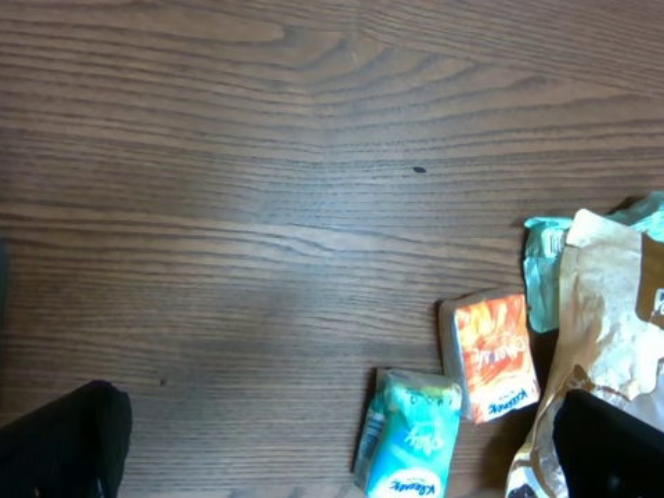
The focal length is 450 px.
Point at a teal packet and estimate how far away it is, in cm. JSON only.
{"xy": [412, 419], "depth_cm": 25.7}
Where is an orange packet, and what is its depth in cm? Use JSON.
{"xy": [483, 332], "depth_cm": 27.6}
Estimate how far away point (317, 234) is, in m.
0.28
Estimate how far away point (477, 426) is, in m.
0.30
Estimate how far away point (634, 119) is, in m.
0.33
